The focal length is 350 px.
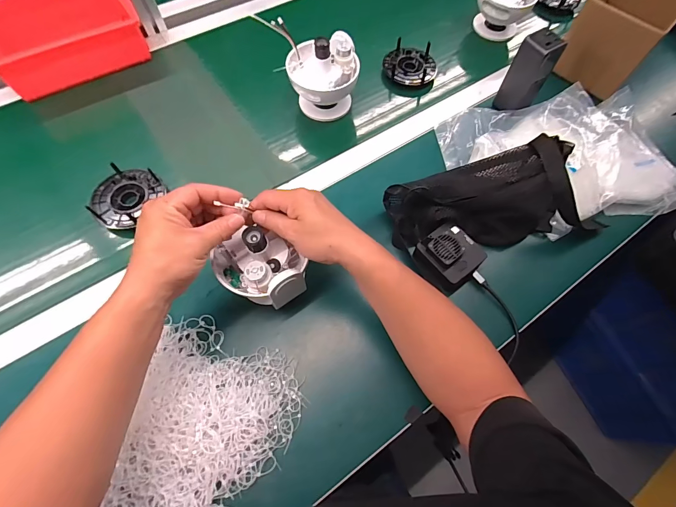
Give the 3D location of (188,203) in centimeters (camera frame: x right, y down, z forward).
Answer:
(-14.8, -4.9, 35.7)

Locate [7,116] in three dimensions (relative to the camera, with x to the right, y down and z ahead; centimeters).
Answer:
(-55.7, -23.0, 63.2)

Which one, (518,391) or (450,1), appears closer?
(518,391)

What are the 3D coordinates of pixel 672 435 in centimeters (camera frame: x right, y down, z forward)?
(91.2, 49.9, 87.0)

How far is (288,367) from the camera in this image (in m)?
0.438

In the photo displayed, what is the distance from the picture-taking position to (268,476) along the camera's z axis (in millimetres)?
387

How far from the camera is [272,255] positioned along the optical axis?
431mm

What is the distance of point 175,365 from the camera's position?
16.43 inches

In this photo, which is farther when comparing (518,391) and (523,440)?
(518,391)

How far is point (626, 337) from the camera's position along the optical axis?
2.613ft

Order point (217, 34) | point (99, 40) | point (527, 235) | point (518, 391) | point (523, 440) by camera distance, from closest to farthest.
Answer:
point (523, 440) → point (518, 391) → point (527, 235) → point (99, 40) → point (217, 34)

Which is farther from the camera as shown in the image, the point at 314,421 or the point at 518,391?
the point at 314,421

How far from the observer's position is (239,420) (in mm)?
394

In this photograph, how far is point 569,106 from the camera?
1.810 feet

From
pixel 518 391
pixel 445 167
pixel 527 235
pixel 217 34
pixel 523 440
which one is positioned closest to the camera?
pixel 523 440

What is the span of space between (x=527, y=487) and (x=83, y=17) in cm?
94.8

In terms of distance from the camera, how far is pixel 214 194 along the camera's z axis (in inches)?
14.48

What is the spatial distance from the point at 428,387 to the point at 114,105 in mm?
695

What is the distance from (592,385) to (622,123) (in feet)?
2.638

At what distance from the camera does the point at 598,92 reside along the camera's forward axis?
1.945ft

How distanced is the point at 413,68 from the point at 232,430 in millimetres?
652

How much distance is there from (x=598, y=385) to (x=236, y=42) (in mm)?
1273

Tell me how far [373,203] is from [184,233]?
0.288 metres
